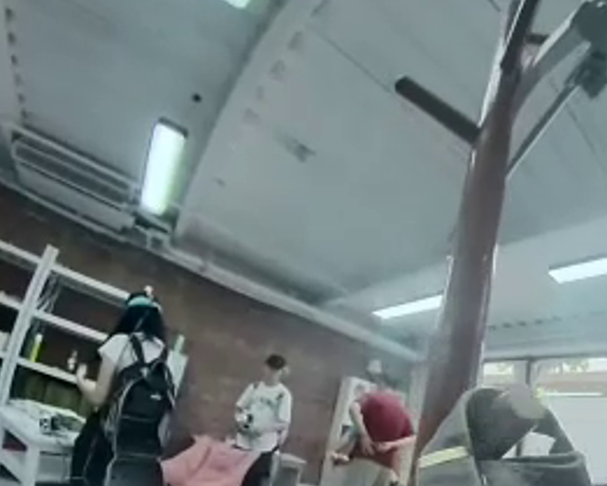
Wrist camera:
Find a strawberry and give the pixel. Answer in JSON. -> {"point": null}
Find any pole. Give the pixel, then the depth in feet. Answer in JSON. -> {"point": [489, 217], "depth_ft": 0.8}
